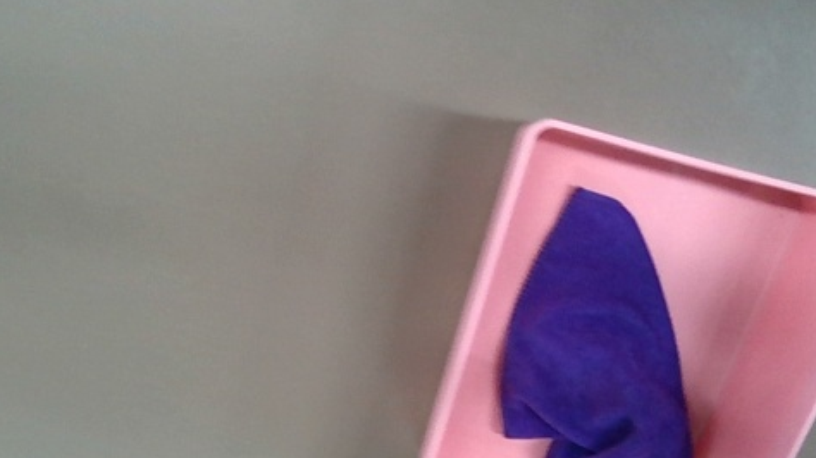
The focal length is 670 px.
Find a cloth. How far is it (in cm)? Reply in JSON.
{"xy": [594, 357], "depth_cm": 50.9}
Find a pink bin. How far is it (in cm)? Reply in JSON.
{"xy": [792, 357], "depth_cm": 47.0}
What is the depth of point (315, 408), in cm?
57.5
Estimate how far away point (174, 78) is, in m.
0.496
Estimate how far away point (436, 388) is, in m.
0.562
